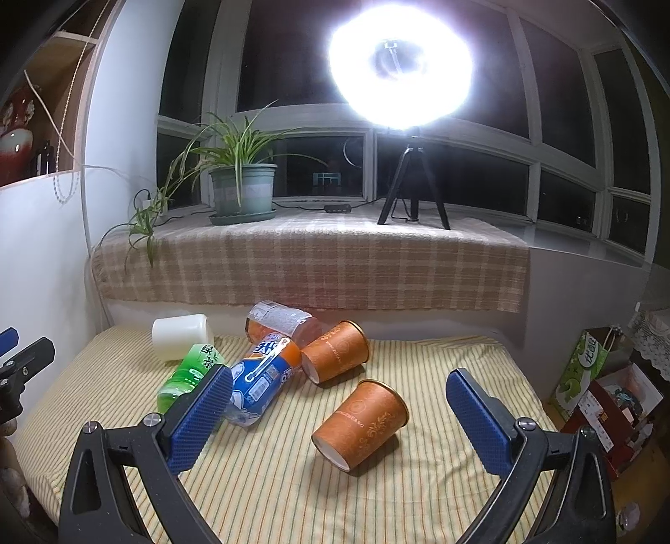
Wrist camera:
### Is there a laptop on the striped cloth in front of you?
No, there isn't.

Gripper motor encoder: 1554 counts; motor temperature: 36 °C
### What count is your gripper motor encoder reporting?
My gripper motor encoder is reporting 1554 counts.

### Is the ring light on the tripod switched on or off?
Switched on.

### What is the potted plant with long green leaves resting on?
The potted plant is on the ledge covered with a plaid cloth.

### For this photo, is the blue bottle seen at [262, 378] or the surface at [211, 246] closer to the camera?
blue bottle seen at [262, 378]

